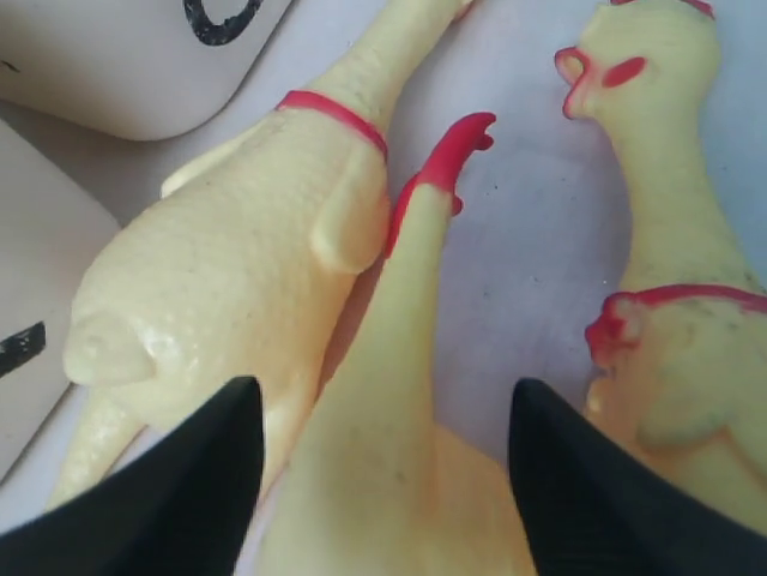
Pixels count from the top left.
For alignment with the rubber chicken at 228,282, the direction of travel is left.
Moving straight along its axis, the tool tip reaches the level of the rubber chicken at 228,282 after 0.06 meters.
